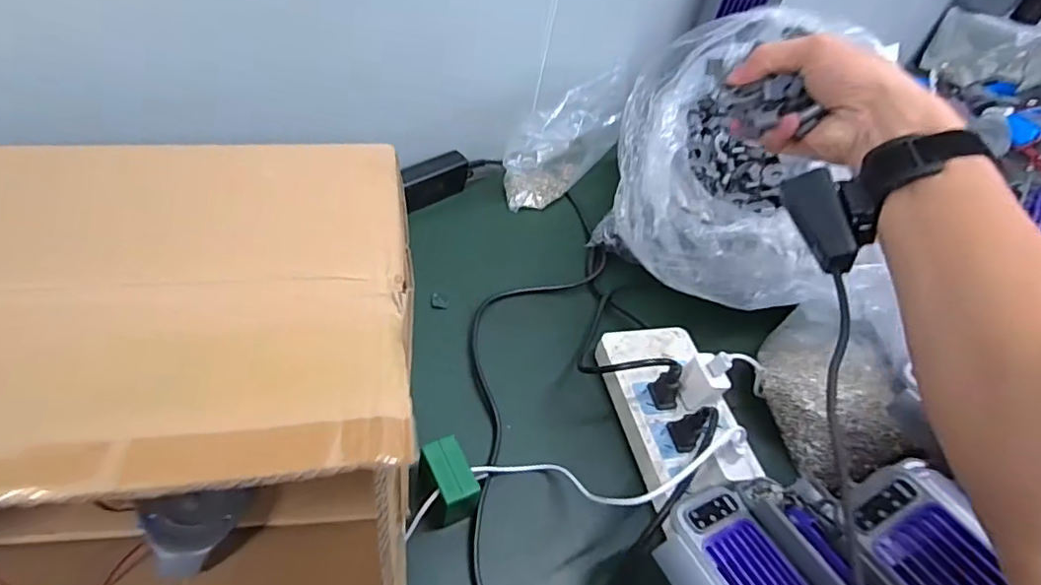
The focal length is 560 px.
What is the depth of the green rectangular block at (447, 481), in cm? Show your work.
Endpoints: (445, 436), (457, 522)
Real span ≈ 7.2 cm
Apparent span = sqrt((457 - 445)^2 + (522 - 436)^2) = 87 px
Depth = focal length * real span / apparent span = 560 * 7.2 / 87 = 46.3 cm
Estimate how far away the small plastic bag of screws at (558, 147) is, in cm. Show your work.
Endpoints: (626, 72), (505, 195)
Real span ≈ 23.4 cm
Apparent span = sqrt((626 - 505)^2 + (195 - 72)^2) = 173 px
Depth = focal length * real span / apparent span = 560 * 23.4 / 173 = 75.7 cm
